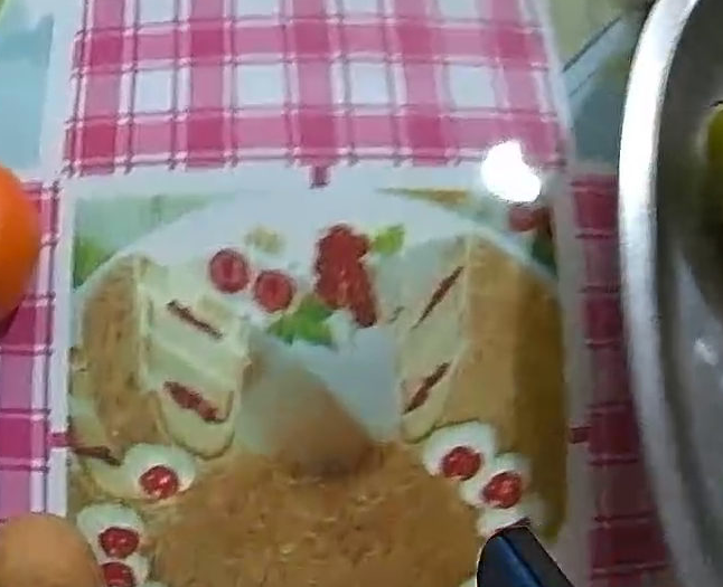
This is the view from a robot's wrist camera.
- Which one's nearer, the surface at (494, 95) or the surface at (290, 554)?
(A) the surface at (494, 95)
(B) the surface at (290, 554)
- B
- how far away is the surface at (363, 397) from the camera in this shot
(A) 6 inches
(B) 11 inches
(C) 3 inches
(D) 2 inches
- A
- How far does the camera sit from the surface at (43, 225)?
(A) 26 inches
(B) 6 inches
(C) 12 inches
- B
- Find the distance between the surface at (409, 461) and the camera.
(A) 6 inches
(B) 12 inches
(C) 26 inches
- A
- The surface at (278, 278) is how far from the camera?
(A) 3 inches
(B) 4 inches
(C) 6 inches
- C
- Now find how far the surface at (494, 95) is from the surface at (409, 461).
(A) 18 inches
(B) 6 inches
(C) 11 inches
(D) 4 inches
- D
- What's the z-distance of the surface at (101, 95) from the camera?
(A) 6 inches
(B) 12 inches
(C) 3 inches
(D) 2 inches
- A
